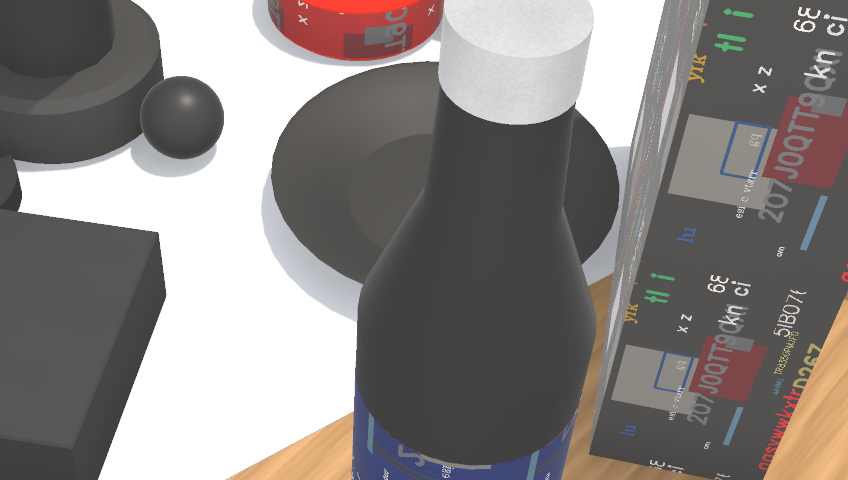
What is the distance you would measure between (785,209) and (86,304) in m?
0.236

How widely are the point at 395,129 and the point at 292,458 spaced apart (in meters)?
0.171

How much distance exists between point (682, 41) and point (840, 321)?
182mm

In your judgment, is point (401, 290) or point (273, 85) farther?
point (273, 85)

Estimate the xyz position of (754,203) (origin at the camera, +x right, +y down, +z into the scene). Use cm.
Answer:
(9.3, -1.0, 36.5)

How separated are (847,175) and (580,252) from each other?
0.167 m

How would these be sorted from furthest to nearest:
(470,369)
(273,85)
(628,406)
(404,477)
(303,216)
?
(273,85), (303,216), (628,406), (404,477), (470,369)

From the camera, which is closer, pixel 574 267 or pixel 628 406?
pixel 574 267

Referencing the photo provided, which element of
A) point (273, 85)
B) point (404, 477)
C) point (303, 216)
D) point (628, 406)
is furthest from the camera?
point (273, 85)

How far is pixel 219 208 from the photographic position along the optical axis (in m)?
0.538

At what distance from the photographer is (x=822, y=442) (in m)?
0.475

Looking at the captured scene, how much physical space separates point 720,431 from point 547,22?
8.86 inches

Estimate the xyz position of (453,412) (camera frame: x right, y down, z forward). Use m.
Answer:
(0.007, 0.041, 0.308)

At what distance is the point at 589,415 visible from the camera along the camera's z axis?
1.565 ft

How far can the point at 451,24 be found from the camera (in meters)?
0.254

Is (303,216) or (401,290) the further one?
(303,216)

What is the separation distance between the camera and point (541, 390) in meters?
0.308

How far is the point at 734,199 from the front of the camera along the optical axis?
36.5 centimetres

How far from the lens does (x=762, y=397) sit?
0.423 meters

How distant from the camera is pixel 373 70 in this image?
575 mm

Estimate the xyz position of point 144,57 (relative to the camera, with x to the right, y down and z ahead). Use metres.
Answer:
(-0.118, -0.077, 0.548)

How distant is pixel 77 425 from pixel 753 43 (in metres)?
0.239

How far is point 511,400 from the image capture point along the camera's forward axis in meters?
0.306
